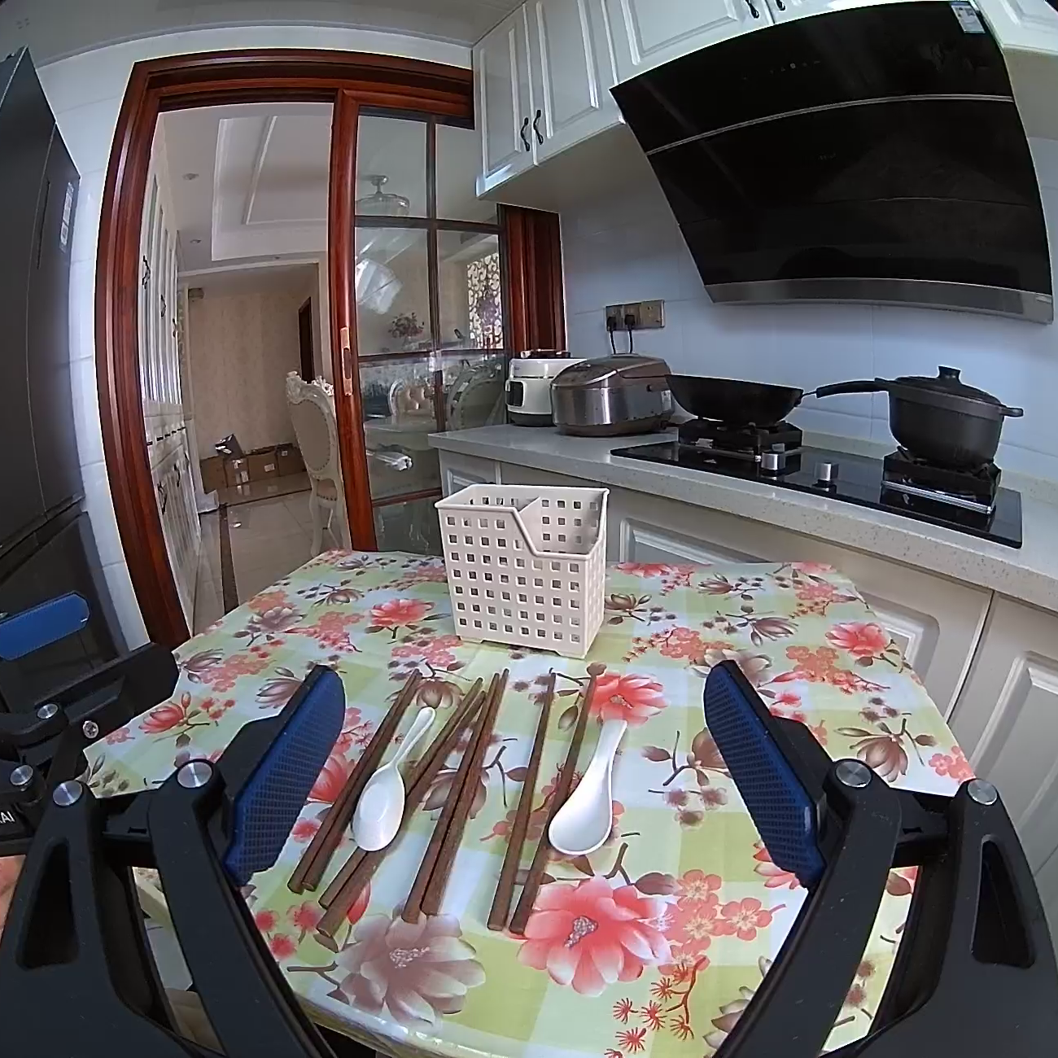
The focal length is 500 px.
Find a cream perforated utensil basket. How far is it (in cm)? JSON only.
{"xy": [523, 548], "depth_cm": 45.1}
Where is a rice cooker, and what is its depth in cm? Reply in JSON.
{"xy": [528, 402], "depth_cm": 155.4}
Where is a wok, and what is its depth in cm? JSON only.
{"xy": [736, 402], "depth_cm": 89.0}
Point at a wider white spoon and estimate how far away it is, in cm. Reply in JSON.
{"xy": [379, 810], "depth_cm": 27.2}
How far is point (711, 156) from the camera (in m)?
0.831
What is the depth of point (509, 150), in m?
1.248
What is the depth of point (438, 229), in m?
1.561
